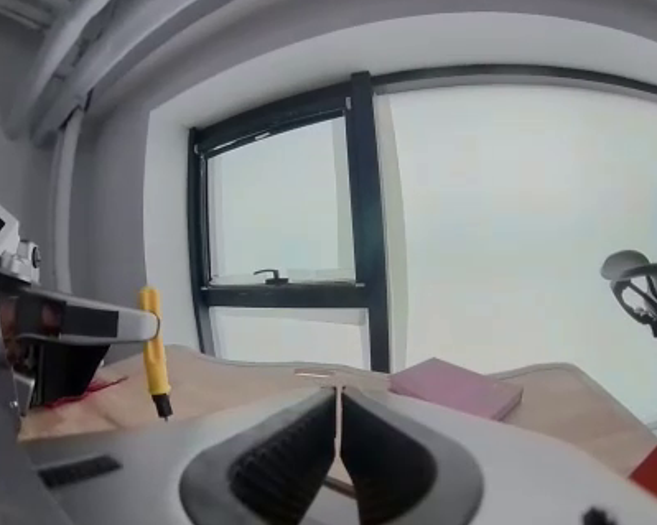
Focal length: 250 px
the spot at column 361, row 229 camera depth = 91.6 cm
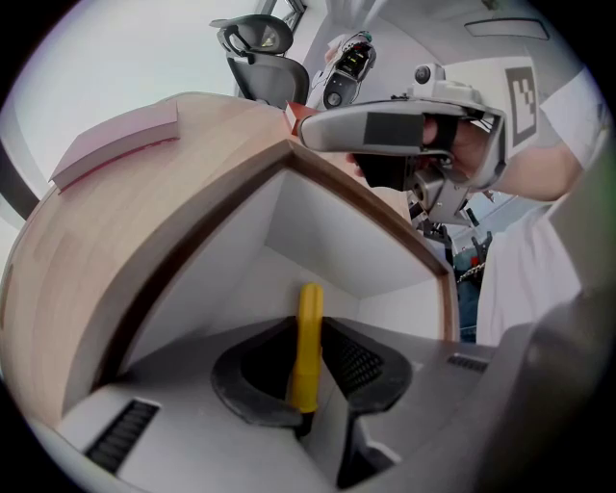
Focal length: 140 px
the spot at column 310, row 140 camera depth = 8.6 cm
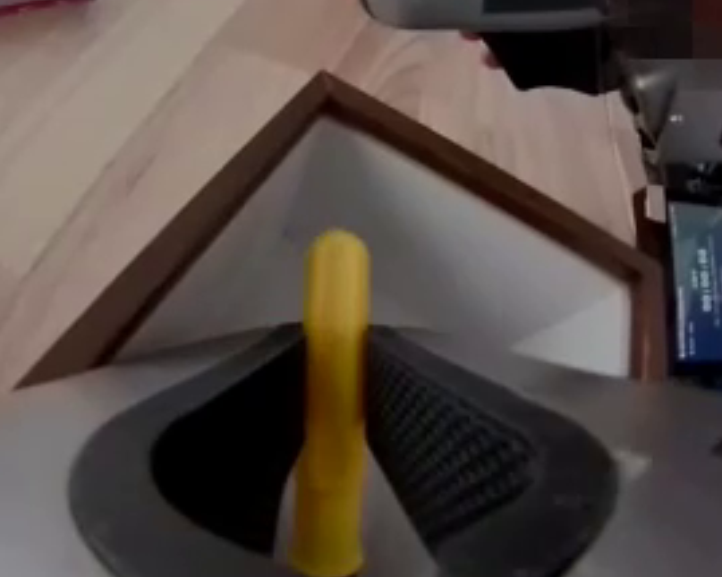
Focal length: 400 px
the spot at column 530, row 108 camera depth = 29.9 cm
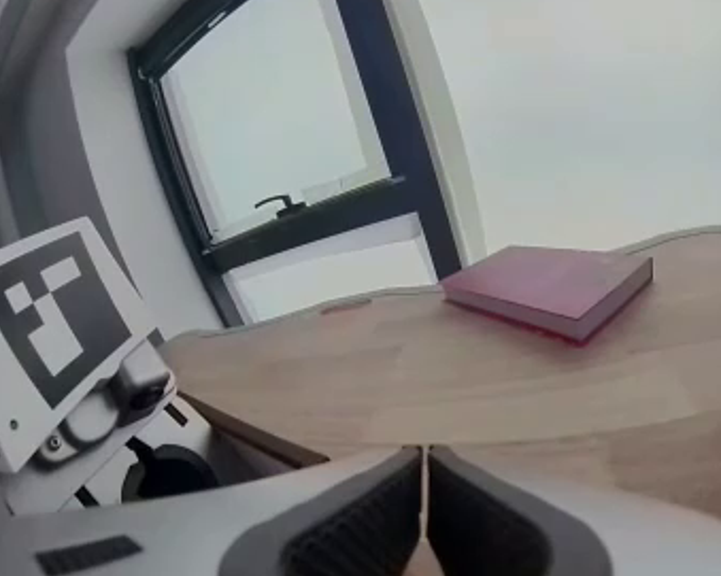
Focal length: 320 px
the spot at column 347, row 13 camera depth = 68.3 cm
